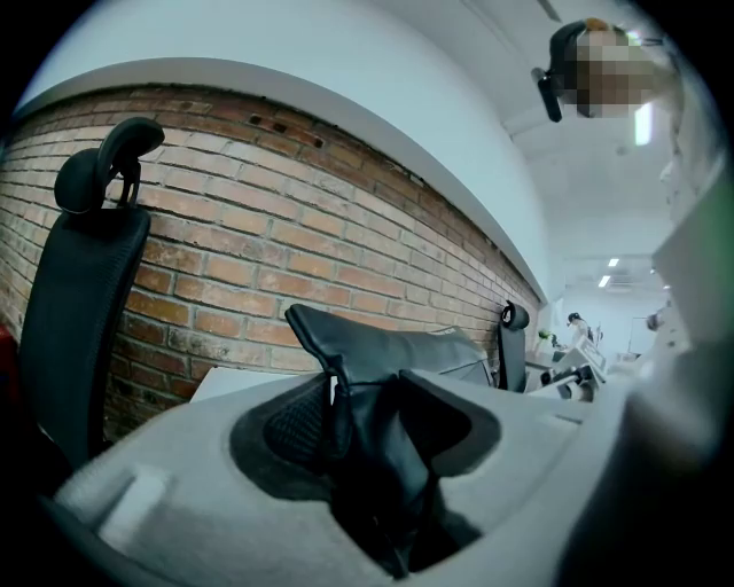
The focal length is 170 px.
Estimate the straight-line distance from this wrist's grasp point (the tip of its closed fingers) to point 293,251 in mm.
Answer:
361

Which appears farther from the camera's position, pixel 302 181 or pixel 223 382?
pixel 302 181

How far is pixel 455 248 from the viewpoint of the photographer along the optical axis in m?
0.695

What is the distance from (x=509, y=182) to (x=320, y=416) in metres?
1.301

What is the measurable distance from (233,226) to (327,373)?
402 mm

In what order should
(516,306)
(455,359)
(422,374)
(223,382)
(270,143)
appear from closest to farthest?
(422,374)
(455,359)
(223,382)
(270,143)
(516,306)

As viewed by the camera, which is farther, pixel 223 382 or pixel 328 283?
pixel 328 283

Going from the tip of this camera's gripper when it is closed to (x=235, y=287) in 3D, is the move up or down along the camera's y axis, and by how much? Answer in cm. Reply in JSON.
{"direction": "up", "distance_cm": 6.1}

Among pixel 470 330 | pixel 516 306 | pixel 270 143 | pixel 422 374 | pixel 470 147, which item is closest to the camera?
pixel 422 374

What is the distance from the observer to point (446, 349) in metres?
0.163

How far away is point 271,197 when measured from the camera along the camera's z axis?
352 mm

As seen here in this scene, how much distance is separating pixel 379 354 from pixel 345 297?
0.354 m

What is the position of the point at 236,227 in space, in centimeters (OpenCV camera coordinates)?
(-28.9, -14.1, 32.0)

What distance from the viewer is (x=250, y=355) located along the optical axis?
1.117 ft

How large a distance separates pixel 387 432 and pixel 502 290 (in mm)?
1299

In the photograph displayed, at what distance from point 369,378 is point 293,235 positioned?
386mm

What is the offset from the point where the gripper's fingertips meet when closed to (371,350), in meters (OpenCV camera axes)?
(-0.005, -0.016, -0.005)

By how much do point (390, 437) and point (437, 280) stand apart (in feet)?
2.031

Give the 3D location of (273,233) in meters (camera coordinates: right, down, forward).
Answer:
(-0.215, -0.133, 0.361)

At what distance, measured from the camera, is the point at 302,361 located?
0.399 meters

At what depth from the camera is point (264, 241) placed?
1.155 ft

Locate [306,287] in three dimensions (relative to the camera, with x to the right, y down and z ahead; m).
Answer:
(-0.144, -0.009, 0.404)

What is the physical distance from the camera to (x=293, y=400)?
6.1 centimetres

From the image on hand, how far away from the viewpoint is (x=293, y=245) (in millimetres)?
384

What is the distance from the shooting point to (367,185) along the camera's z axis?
476 millimetres

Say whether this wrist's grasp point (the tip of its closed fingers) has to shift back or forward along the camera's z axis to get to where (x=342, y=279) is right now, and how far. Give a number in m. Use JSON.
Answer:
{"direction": "forward", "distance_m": 0.337}

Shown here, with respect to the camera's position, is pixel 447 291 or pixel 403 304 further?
pixel 447 291
